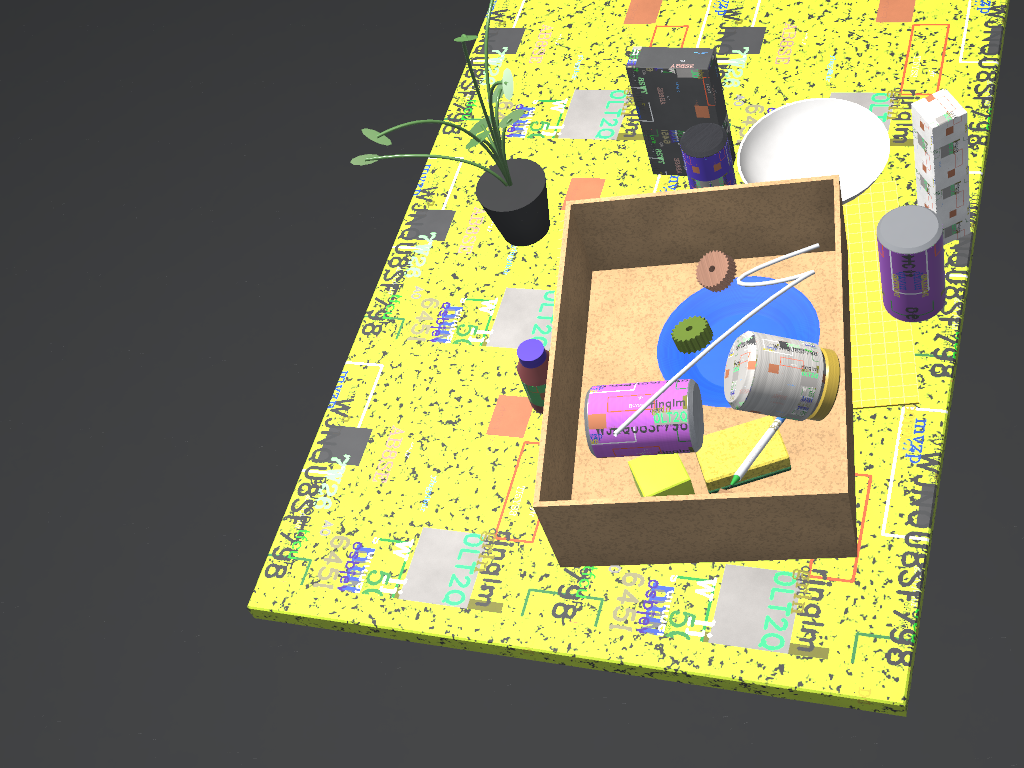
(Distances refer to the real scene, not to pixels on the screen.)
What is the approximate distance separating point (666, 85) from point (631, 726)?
3.628 feet

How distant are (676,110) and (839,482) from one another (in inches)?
19.38

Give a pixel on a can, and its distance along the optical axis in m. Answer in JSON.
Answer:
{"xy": [912, 263], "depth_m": 1.571}

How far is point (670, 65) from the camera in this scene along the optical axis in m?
1.727

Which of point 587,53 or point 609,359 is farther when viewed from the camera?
point 587,53

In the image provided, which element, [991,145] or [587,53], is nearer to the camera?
[587,53]

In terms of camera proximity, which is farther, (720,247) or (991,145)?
(991,145)

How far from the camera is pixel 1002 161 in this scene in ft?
9.529

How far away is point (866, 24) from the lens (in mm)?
1943

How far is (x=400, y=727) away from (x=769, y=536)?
46.90 inches

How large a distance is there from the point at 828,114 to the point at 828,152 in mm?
46

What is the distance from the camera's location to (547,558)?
1596mm

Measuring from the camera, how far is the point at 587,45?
2052mm

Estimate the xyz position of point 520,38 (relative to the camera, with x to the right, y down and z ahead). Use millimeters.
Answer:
(12, -472, 2095)

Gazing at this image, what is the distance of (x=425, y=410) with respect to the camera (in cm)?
175.3

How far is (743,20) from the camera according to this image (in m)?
2.005

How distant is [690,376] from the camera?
1.659m

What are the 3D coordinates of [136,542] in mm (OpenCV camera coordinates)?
(-706, 298, 2886)
